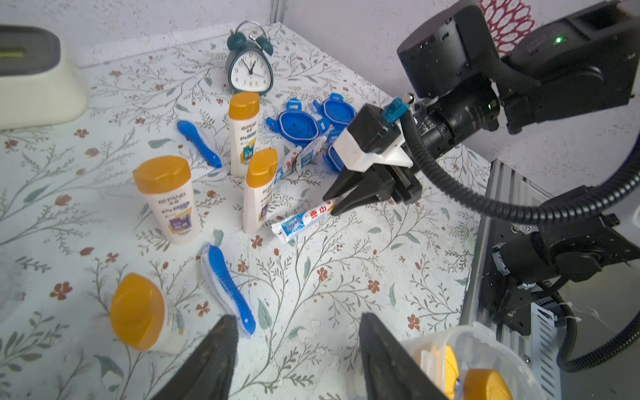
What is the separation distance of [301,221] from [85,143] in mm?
314

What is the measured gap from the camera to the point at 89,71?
38.0 cm

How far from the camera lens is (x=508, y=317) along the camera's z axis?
0.32 meters

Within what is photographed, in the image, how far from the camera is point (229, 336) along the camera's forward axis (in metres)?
0.08

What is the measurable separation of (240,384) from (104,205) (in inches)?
12.21

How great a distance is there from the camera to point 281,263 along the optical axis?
286 mm

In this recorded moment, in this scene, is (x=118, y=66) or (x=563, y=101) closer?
(x=563, y=101)

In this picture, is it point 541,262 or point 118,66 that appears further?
point 118,66

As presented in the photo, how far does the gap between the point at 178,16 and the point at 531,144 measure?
84.8 centimetres

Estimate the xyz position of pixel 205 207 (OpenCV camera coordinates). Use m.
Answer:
(-0.134, 0.011, 0.302)

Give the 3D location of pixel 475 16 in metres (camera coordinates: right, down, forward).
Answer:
(0.137, -0.135, 0.178)

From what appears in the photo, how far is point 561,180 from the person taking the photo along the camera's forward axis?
52.2 centimetres

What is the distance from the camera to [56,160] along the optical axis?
0.936 ft

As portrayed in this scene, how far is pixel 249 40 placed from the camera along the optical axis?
40.5 cm

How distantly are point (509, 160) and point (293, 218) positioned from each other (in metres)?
0.61

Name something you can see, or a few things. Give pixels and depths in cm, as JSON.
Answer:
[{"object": "blue toothbrush", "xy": [226, 283], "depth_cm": 24.5}]

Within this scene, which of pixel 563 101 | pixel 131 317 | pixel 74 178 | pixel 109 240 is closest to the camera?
pixel 131 317

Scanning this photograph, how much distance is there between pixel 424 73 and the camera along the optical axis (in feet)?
0.67
